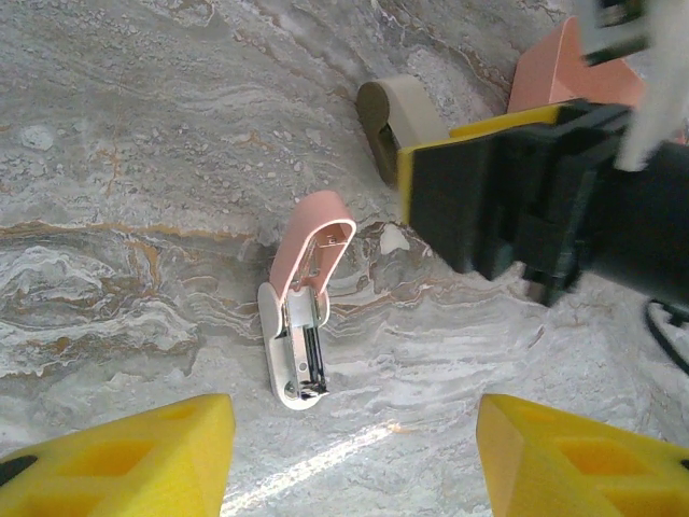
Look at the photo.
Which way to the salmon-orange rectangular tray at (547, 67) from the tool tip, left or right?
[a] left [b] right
[b]

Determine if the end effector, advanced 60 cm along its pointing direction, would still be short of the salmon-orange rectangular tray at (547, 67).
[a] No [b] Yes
[a]

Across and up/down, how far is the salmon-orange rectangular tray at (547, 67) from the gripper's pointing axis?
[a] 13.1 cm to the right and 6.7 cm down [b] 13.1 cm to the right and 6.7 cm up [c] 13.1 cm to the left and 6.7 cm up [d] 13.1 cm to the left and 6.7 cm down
[b]

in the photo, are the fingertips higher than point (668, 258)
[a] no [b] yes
[a]

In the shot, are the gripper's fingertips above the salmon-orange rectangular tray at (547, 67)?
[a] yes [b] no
[b]

